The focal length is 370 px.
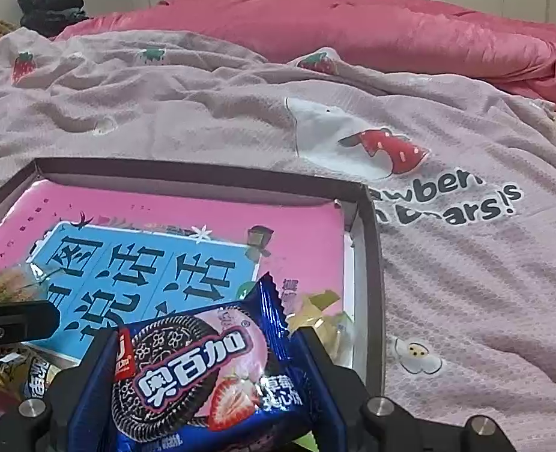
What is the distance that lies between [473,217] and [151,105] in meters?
0.361

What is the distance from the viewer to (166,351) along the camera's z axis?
0.328 feet

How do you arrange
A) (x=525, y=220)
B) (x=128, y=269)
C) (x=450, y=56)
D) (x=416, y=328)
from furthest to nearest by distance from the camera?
1. (x=450, y=56)
2. (x=525, y=220)
3. (x=128, y=269)
4. (x=416, y=328)

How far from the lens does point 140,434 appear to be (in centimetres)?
8.1

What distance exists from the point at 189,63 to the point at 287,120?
249 millimetres

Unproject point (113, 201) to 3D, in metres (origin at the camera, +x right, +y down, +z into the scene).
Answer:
(-0.137, -0.022, 0.287)

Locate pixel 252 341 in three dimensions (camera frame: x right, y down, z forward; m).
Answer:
(-0.007, 0.032, 0.100)

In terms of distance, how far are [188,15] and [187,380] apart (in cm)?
73.2

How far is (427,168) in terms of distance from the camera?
29.5cm

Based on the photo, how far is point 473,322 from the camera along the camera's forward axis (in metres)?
0.198

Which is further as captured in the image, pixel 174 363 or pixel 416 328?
pixel 416 328

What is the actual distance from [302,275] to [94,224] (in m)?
0.165

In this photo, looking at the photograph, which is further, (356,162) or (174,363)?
(356,162)

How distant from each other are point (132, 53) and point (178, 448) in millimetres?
579

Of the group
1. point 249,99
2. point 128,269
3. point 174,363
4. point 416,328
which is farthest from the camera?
point 249,99

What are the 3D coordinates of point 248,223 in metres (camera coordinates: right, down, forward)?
(-0.021, -0.002, 0.271)

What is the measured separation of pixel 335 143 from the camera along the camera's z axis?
13.58 inches

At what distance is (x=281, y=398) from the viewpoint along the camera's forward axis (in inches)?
3.44

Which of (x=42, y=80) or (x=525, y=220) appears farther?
(x=42, y=80)

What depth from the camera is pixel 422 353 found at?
7.26 inches

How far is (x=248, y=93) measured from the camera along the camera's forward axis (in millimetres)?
397

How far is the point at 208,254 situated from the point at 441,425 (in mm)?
193

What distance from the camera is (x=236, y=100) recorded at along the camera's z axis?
1.275ft
